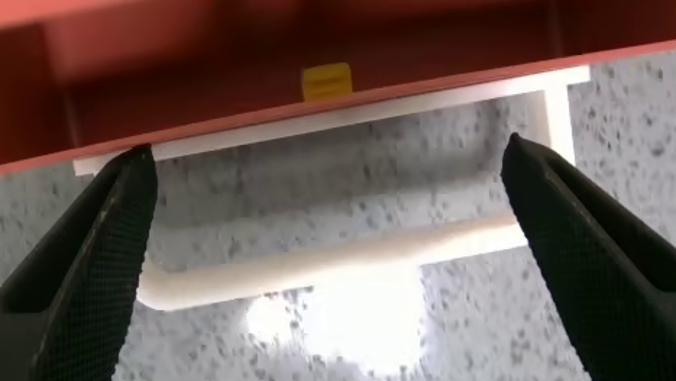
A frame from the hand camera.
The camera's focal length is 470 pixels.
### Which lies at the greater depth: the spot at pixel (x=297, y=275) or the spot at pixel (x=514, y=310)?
The spot at pixel (x=514, y=310)

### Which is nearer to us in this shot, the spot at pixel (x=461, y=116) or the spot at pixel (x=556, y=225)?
The spot at pixel (x=556, y=225)

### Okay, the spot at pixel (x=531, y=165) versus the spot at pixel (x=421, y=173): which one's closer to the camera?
The spot at pixel (x=531, y=165)

